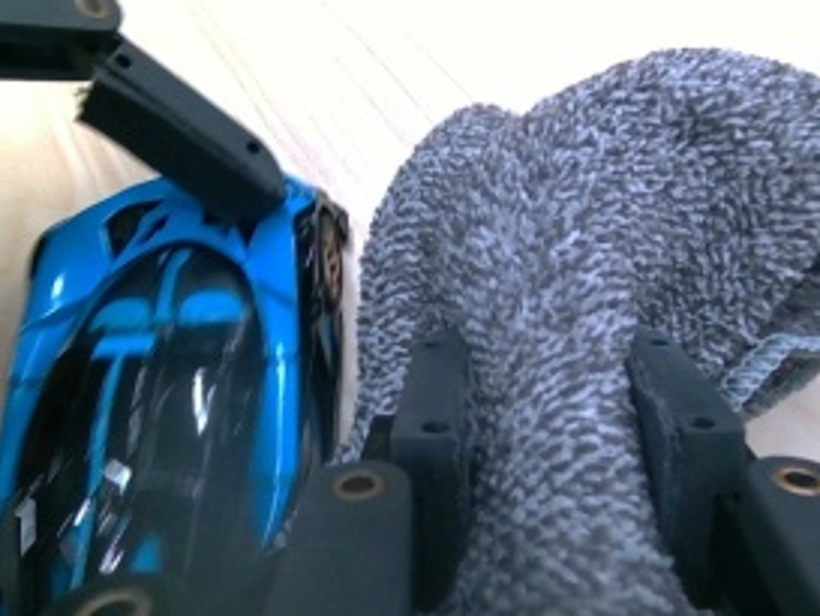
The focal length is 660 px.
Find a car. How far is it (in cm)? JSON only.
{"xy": [169, 422], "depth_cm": 11.6}
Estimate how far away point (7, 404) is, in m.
0.132
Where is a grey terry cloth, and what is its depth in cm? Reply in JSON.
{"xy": [692, 202], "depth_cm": 10.3}
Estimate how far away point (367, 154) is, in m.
0.185
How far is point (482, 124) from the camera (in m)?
0.120
